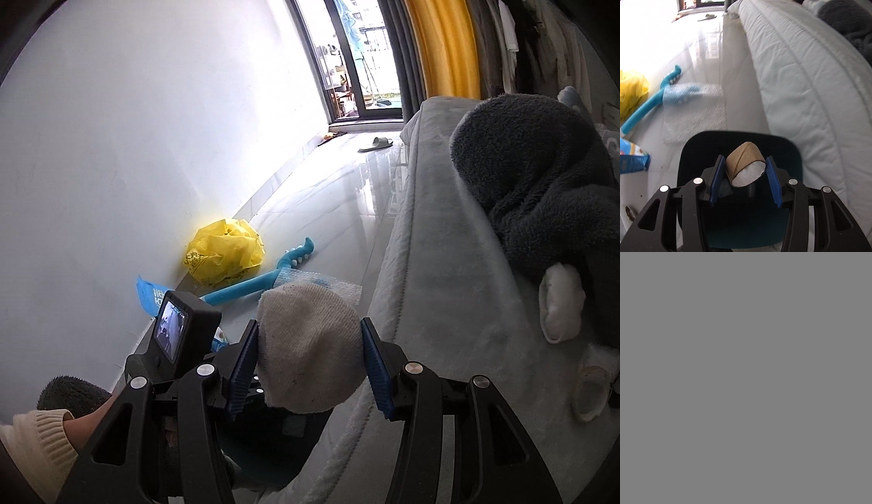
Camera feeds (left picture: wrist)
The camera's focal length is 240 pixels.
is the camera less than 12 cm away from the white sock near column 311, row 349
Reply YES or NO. YES
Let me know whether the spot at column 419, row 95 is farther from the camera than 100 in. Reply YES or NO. NO
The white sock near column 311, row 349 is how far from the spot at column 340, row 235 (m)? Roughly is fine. About 0.91 m.
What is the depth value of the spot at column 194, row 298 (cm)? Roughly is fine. Estimated at 21 cm.
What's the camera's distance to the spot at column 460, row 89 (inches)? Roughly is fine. About 42 in from the camera.
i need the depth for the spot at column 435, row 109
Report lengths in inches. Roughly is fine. The spot at column 435, row 109 sits about 24 in away.
